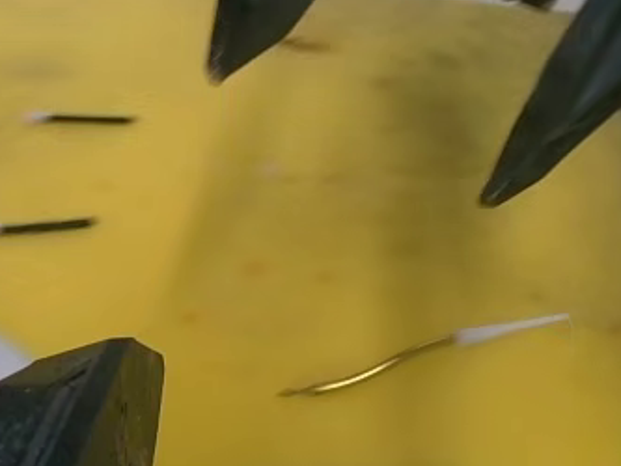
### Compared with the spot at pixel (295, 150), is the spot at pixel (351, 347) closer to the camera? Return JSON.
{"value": true}

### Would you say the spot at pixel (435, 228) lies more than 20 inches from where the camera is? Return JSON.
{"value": false}

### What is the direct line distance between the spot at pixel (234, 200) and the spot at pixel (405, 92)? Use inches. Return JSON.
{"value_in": 4.5}

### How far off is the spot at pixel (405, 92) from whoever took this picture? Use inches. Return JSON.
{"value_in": 13.8}

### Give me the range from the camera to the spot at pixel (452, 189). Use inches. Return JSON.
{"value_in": 11.6}

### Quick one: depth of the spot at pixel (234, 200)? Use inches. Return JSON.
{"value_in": 11.0}

